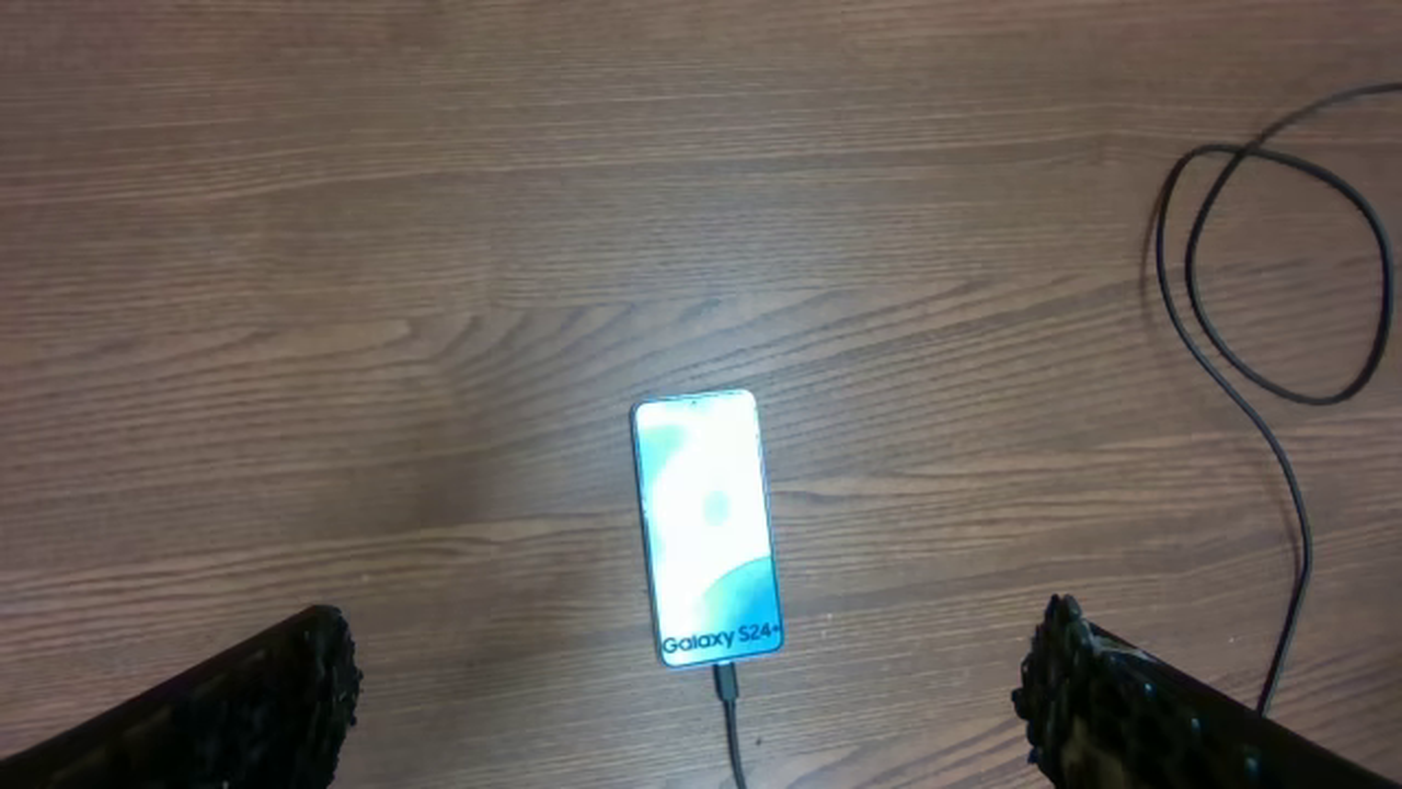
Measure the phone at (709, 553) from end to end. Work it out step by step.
True span ≈ 15.8 cm
Opposite edges: (691, 394), (722, 660)
Span in the image = √((722 − 691)² + (660 − 394)²) = 268 px
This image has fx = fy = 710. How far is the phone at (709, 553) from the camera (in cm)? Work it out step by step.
Depth = focal length × true span / span in the image = 710 × 15.8 / 268 = 41.9 cm
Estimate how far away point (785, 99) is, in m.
0.475
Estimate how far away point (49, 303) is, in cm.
39.0
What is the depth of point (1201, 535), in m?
0.488
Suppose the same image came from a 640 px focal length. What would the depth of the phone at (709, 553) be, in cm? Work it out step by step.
Depth = focal length × true span / span in the image = 640 × 15.8 / 268 = 37.7 cm
